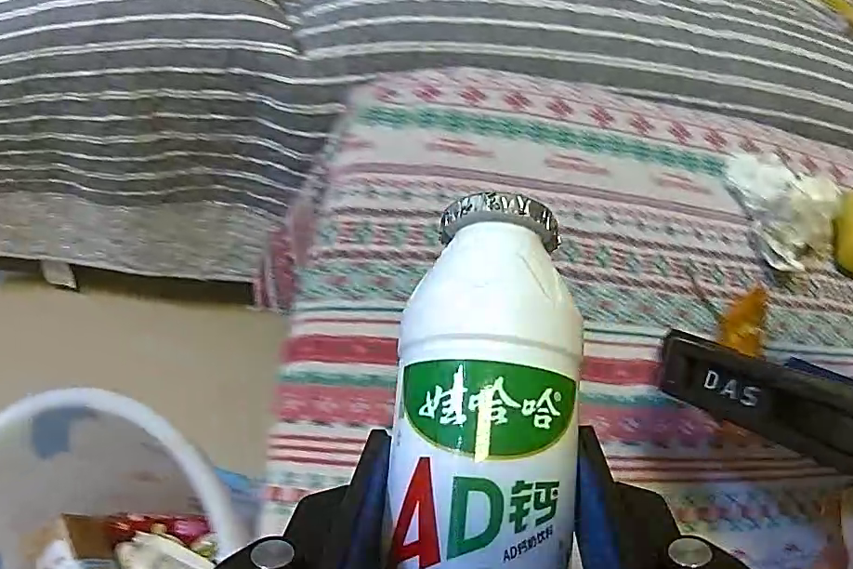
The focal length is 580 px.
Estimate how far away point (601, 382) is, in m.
0.26
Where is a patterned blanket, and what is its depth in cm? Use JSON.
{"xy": [632, 175], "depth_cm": 34.1}
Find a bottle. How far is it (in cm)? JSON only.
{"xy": [482, 489], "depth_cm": 9.7}
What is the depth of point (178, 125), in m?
0.40
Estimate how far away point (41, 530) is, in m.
0.23
